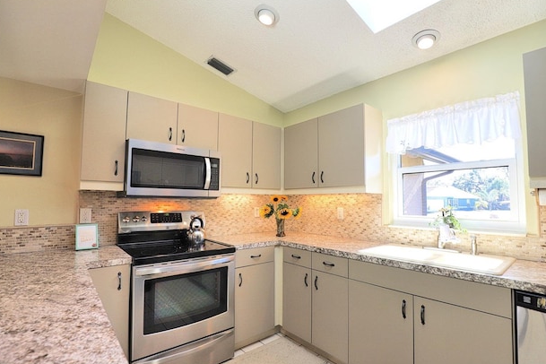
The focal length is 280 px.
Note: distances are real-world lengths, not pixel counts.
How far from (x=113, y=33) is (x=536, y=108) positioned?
296cm

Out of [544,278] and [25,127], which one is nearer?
[544,278]

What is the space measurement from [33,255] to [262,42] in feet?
7.57

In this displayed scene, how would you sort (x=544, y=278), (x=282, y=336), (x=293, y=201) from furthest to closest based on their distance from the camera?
(x=293, y=201), (x=282, y=336), (x=544, y=278)

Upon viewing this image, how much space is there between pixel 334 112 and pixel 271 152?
0.84m

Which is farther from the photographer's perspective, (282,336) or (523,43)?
(282,336)

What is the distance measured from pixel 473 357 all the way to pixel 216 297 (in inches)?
66.1

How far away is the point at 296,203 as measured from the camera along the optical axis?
11.1ft

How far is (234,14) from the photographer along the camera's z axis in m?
2.10

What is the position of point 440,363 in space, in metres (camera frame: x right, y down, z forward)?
(0.95, 1.03, 1.55)

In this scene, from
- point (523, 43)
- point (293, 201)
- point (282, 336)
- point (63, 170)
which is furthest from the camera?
point (293, 201)

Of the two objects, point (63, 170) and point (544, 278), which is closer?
point (544, 278)

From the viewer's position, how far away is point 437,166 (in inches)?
89.9

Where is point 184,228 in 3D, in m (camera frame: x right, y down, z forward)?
(-0.82, 0.43, 2.55)

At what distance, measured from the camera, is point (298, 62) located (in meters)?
2.51

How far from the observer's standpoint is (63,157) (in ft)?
7.02

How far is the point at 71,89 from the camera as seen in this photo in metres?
2.15

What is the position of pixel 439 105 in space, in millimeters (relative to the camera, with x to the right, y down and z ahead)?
(1321, -607, 2195)

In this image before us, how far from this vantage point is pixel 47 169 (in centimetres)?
208

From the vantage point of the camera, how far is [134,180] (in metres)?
2.06

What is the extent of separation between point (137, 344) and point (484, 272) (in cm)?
210

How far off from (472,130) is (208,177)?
2075 mm

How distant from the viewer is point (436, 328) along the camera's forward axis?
5.17 ft
